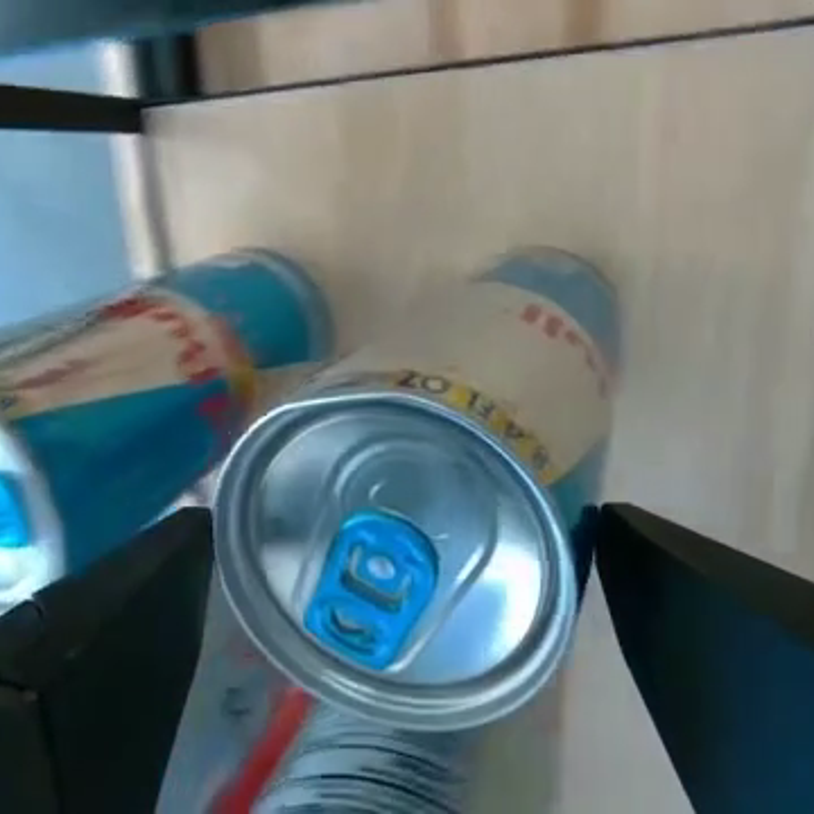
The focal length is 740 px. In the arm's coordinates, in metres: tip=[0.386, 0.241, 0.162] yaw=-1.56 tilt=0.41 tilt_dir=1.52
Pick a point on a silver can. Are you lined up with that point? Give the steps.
Silver can: pixel (385, 566)
Going straight down, the gripper lands at: (411, 541)
Gap right in the picture ≈ -0.001 m
Gap up in the picture ≈ 0.000 m
Picture right, in the arm's axes = (cos(yaw), sin(yaw)) = (cos(-1.56), sin(-1.56)) = (0.011, -1.000)
Picture up, in the arm's axes = (-sin(yaw), cos(yaw)) = (1.000, 0.011)
Move = gap right · picture right + gap up · picture up = -0.001 · (0.011, -1.000) + 0.000 · (1.000, 0.011) = (0.000, 0.001) m
Goal = tip + move = (0.386, 0.241) + (0.000, 0.001) = (0.386, 0.242) m
Distance to move = √(0.000² + 0.001²) = 0.001 m
Lined up (within 0.02 m)? 0.001 < 0.02, so yes
